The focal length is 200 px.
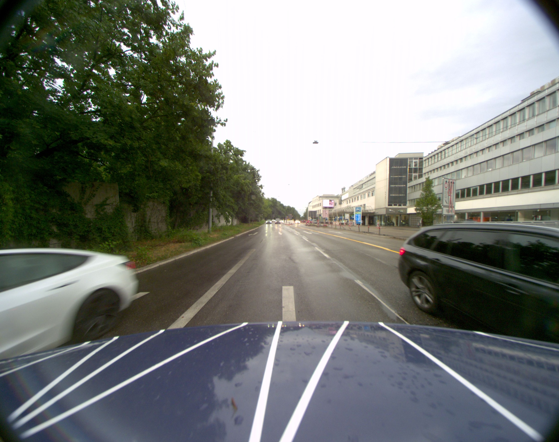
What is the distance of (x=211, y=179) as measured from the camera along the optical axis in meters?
15.0

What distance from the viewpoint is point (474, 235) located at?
2830 mm

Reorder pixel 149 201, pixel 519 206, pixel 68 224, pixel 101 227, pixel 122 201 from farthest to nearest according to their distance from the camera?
pixel 519 206 > pixel 149 201 > pixel 122 201 > pixel 101 227 > pixel 68 224

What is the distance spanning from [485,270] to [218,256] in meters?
9.26

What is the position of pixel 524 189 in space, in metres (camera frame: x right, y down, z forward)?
(34.53, -4.78, 27.81)

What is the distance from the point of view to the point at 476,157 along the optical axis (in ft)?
119

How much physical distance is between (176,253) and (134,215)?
5.14 metres

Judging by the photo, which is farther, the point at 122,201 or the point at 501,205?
the point at 501,205

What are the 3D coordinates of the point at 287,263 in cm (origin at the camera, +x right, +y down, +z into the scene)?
(27, 156, 757)

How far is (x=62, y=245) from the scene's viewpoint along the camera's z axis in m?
7.37

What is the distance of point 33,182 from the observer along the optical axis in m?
6.45

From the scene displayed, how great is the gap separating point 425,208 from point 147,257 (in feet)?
148

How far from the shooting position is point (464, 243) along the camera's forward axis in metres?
2.59

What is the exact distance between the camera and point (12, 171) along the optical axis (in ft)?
19.8

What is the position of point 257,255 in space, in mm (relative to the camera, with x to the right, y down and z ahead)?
(-1121, 1562, 9585)

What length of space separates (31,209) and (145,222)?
620cm

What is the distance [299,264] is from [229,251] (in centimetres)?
519

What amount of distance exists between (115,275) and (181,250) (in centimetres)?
771

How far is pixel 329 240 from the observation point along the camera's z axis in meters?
14.5

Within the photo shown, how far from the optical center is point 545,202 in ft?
71.5

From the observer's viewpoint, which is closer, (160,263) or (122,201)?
(160,263)

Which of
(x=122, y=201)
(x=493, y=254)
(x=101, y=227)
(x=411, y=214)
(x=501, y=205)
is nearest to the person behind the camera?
(x=493, y=254)

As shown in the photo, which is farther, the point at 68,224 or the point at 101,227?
the point at 101,227
